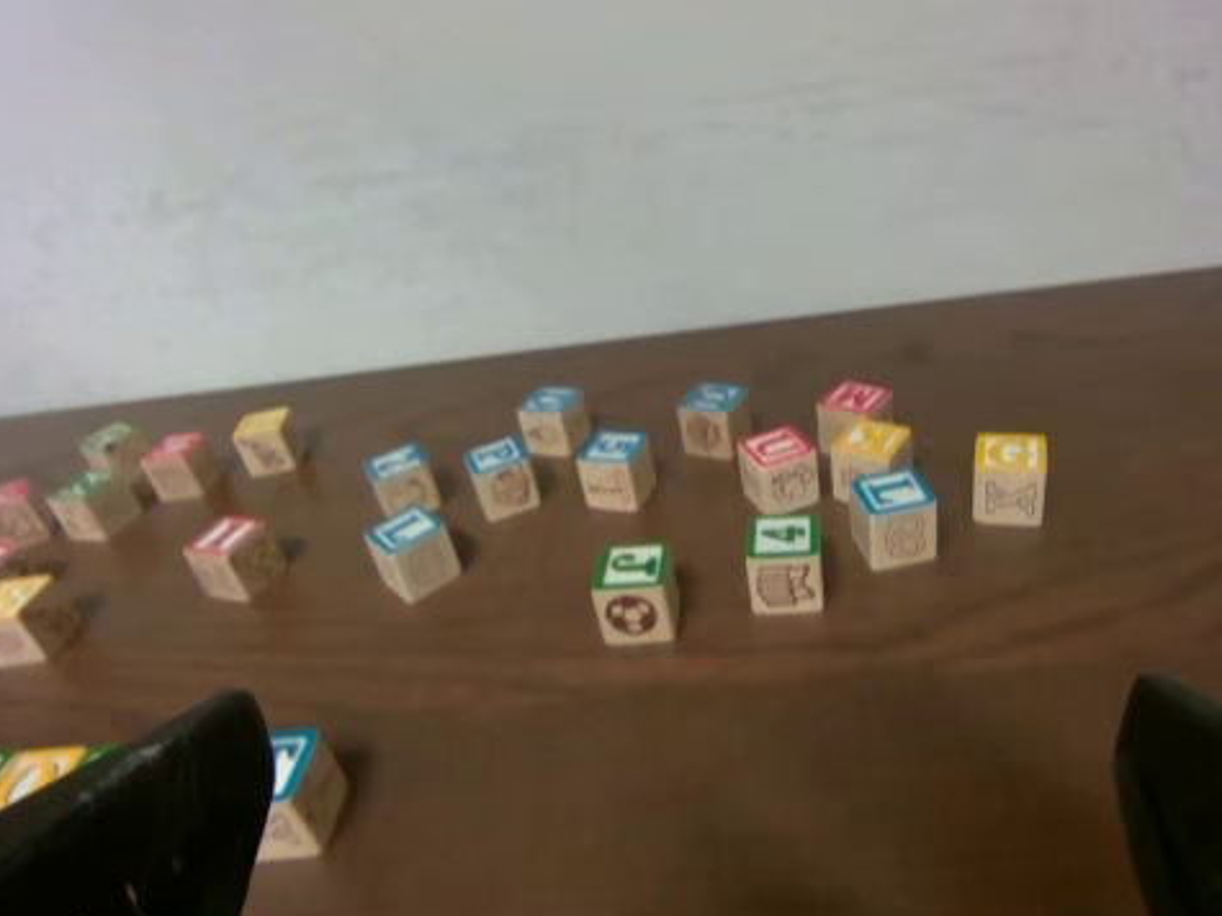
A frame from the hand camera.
I'm curious how wide the block at (1009, 454) is. Measure in centimeters. A rough figure will do.
3 cm
From this vantage point, how far off is the block at (1009, 454)?
[A] 59 cm [B] 37 cm
B
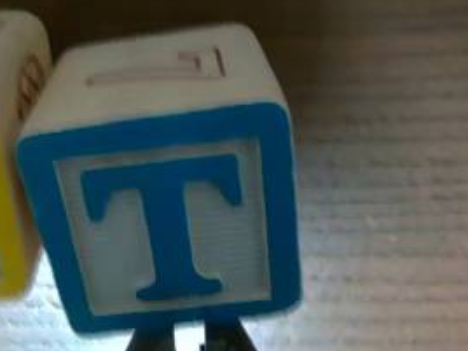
From this vantage point, how far off is the block at (156, 149)?
[A] 3 cm [B] 2 cm [C] 6 cm [D] 10 cm
C
